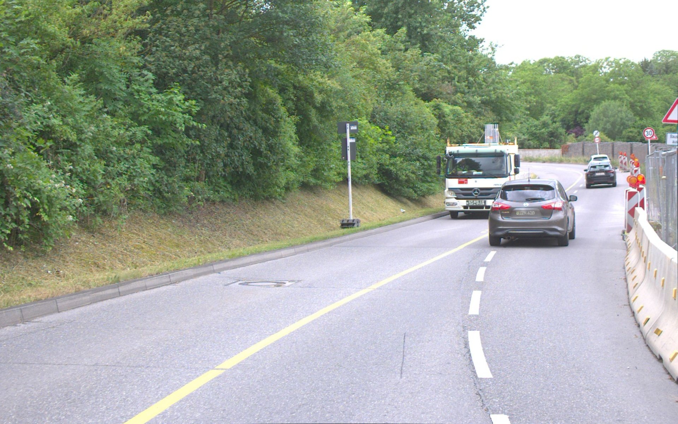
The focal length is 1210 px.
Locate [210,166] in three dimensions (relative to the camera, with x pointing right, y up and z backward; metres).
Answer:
(-2.69, 0.87, -25.95)

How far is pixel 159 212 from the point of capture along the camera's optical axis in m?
24.3

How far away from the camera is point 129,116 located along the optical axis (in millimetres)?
23904

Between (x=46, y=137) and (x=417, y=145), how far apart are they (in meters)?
28.8

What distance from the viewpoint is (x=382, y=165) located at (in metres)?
44.7

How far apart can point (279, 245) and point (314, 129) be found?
12538 mm

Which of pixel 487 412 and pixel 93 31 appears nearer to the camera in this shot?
pixel 487 412

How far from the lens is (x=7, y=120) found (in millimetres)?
19078

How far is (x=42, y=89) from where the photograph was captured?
21.1 meters

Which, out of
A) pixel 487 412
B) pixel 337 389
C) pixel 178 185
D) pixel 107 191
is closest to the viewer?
pixel 487 412

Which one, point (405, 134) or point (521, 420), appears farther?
point (405, 134)

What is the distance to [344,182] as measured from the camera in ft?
127

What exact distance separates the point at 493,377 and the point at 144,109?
51.7 feet

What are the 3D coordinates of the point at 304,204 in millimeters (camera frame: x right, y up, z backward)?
(-914, 89, -34170)

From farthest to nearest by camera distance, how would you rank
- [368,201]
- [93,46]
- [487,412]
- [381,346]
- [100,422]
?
[368,201] > [93,46] > [381,346] > [487,412] > [100,422]

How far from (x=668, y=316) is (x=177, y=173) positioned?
14959mm

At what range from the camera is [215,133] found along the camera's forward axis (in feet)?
84.8

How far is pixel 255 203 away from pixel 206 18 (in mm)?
6470

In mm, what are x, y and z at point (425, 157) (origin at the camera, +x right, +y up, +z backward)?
(3641, 2066, -49777)

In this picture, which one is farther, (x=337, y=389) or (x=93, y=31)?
(x=93, y=31)

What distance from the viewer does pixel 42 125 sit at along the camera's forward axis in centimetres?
1949

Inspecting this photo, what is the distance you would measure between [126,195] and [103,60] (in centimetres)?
358

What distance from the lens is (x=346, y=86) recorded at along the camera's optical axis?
33.9m
